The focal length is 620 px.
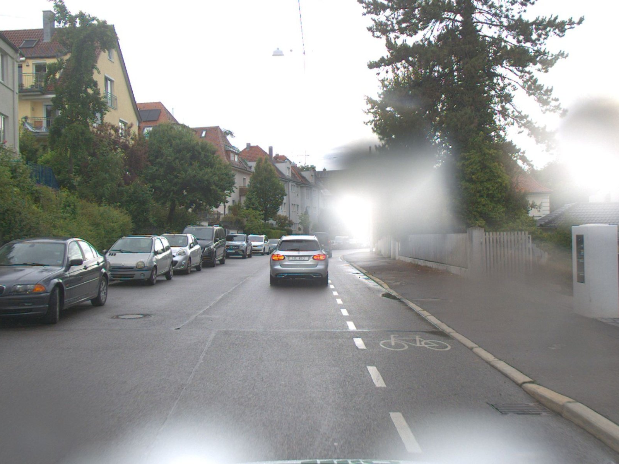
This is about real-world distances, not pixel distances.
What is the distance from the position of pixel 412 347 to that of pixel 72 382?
4446 millimetres

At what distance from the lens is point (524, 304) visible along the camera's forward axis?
12887 millimetres

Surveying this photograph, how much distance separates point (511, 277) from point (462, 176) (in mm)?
5442

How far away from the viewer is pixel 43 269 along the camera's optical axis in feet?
36.5

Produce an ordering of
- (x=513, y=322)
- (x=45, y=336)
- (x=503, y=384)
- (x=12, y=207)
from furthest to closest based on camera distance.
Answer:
(x=12, y=207) → (x=513, y=322) → (x=45, y=336) → (x=503, y=384)

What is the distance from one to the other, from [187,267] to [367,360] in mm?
17249

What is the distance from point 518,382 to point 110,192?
28.3 meters

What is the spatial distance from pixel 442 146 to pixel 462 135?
12.8ft

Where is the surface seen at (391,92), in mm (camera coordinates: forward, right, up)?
(27857, 3658, 5941)

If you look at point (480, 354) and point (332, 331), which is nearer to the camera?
point (480, 354)

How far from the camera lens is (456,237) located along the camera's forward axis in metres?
20.3

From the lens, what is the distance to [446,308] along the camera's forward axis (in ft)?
42.4

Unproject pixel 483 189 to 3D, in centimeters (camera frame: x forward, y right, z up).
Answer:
(2165, 606, 141)

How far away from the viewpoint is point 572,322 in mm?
10144

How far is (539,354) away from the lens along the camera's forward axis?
7753 mm

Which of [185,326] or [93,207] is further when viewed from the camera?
[93,207]

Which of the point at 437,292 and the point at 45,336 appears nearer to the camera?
the point at 45,336

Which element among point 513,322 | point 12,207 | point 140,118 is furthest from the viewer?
point 140,118

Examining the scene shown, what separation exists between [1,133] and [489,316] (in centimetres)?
2661

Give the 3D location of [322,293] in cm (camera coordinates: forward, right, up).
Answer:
(1731, 37, -162)

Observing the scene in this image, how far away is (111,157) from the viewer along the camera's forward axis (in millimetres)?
32396

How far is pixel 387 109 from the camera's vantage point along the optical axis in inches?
1086

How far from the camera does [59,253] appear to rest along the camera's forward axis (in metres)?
13.9
